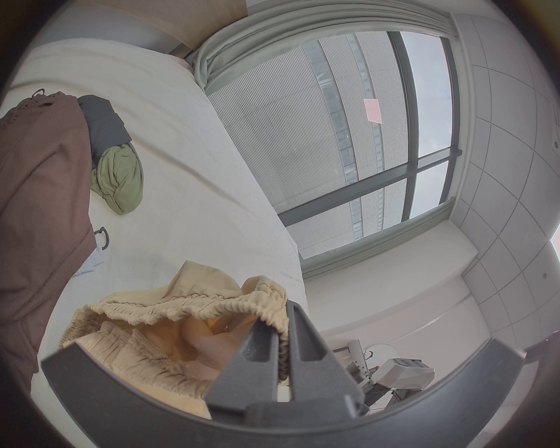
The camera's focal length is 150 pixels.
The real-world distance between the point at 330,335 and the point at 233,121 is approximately 272 centimeters.
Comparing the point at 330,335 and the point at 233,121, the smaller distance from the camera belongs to the point at 233,121.
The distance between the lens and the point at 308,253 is 191 centimeters.
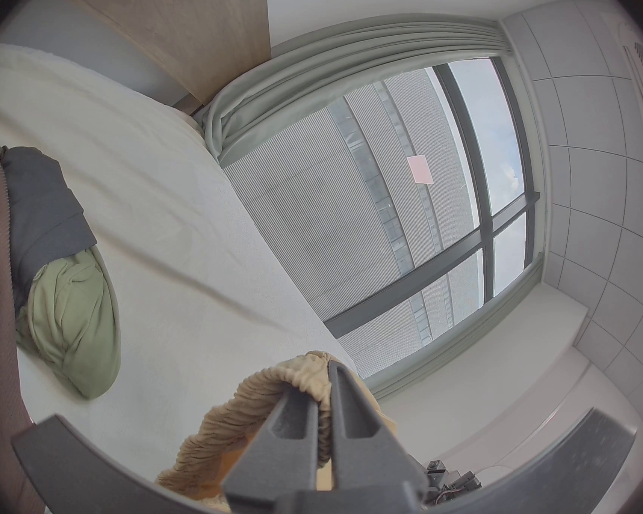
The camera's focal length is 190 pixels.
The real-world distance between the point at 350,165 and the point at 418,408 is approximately 221 centimeters.
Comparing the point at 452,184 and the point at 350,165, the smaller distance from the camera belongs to the point at 350,165.
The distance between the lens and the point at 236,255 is 55 centimeters.
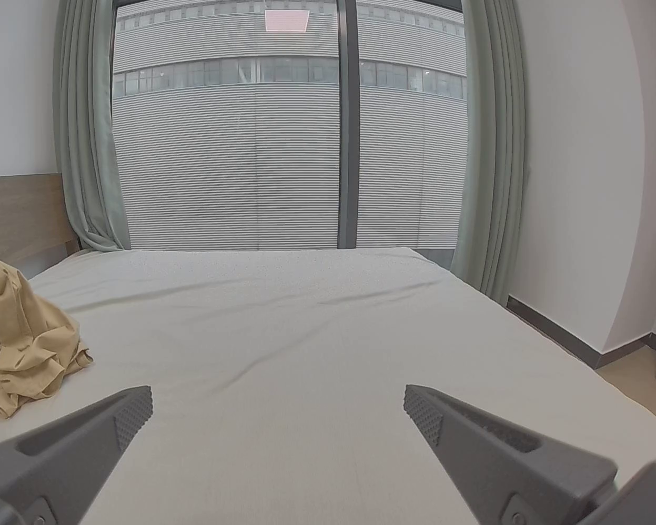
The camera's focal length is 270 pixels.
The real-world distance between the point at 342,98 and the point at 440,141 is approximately 63 centimeters.
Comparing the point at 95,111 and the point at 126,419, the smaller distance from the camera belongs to the point at 126,419.
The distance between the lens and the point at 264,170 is 146 centimeters.
